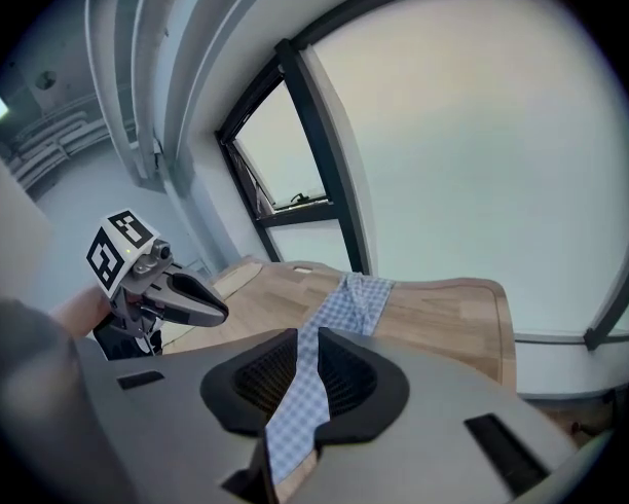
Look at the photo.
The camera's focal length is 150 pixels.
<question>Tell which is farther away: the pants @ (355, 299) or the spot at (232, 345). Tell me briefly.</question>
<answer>My answer is the pants @ (355, 299).</answer>
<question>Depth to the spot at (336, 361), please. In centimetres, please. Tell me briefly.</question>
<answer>Looks like 8.2 cm.</answer>
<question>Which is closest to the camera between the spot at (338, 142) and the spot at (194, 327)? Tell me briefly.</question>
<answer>The spot at (194, 327), by the look of it.</answer>
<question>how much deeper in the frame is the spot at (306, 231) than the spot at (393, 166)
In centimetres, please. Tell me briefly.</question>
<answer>About 52.0 cm.</answer>
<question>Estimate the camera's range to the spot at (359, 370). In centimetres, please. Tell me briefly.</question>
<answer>It's about 6.5 cm away.</answer>
